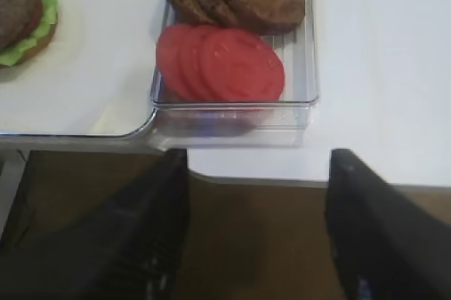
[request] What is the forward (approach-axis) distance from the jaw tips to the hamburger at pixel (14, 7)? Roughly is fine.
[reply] 0.30 metres from the fingertips.
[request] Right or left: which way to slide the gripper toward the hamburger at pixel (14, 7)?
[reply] Easy: left.
